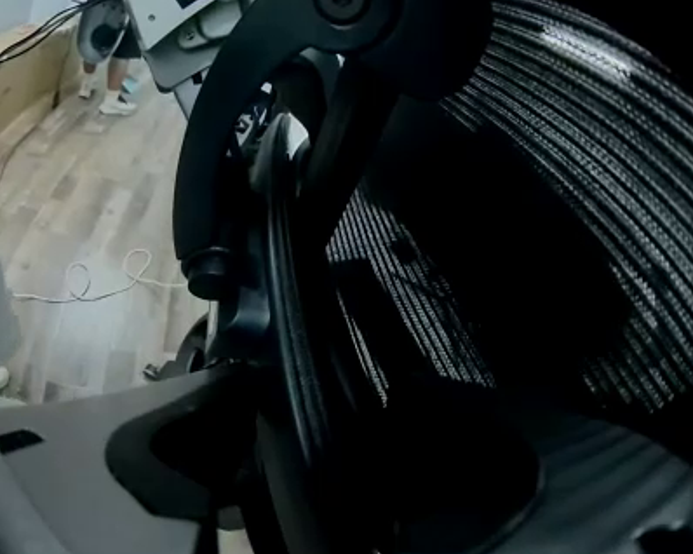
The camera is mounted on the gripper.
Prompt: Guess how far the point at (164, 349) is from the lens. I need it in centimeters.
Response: 90.2 cm

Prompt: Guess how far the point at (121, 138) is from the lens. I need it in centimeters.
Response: 120.8 cm

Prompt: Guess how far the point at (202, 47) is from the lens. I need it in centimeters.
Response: 11.7 cm

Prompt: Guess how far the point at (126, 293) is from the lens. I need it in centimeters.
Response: 89.0 cm

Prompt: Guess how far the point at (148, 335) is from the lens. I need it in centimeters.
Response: 88.4 cm

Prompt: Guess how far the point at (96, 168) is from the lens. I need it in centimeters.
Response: 101.3 cm

